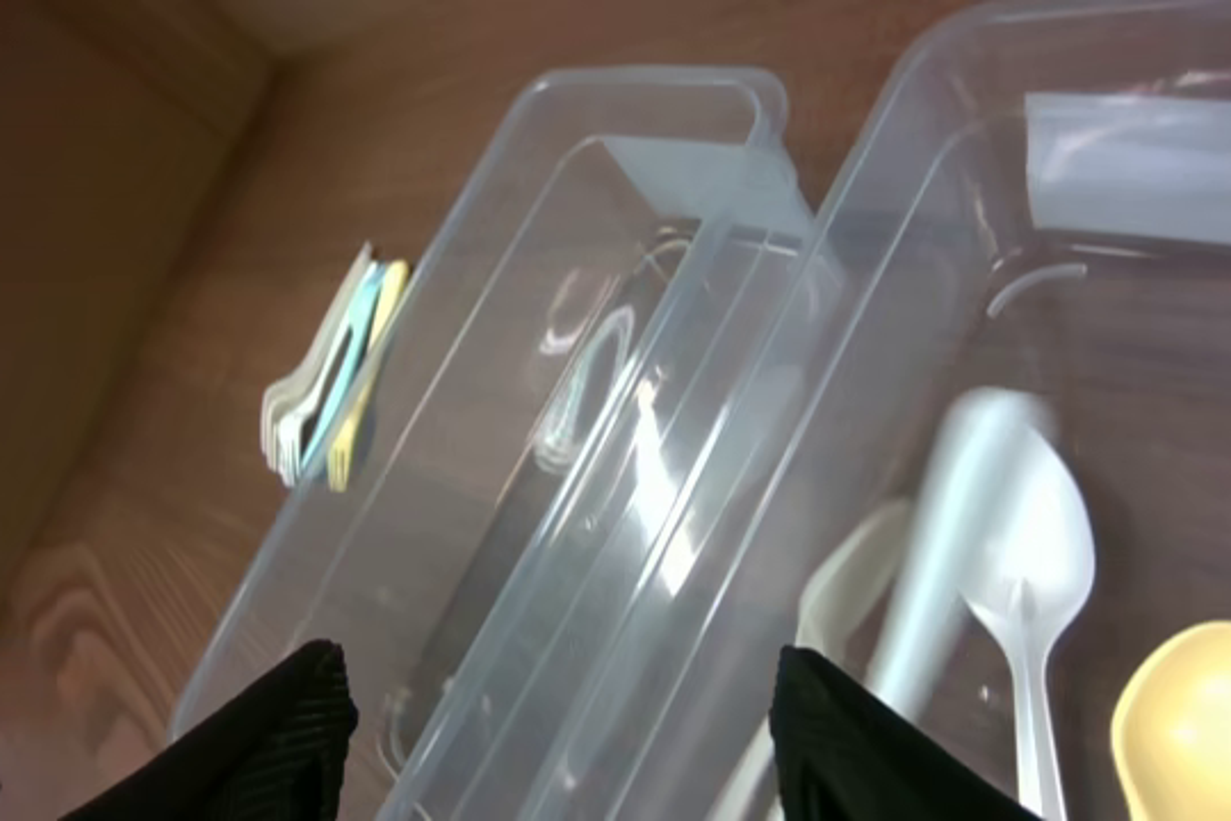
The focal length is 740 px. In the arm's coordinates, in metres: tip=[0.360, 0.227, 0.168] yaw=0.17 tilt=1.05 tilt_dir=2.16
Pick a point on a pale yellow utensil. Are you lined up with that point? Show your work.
Pale yellow utensil: at (1202, 728)
Going straight down, the gripper lands at: (899, 748)
Offset right in the picture ≈ 0.073 m
Offset up in the picture ≈ 0.002 m
Picture right, in the arm's axes = (cos(yaw), sin(yaw)) = (cos(0.17), sin(0.17)) = (0.986, 0.169)
Picture up, in the arm's axes = (-sin(yaw), cos(yaw)) = (-0.169, 0.986)
Move = offset right × picture right + offset up × picture up = 0.073 × (0.986, 0.169) + 0.002 × (-0.169, 0.986) = (0.072, 0.014) m
Goal = tip + move = (0.360, 0.227) + (0.072, 0.014) = (0.432, 0.241) m
Length of the move = √(0.072² + 0.014²) = 0.073 m
Lined up (within 0.02 m)? 0.073 ≥ 0.02, so no
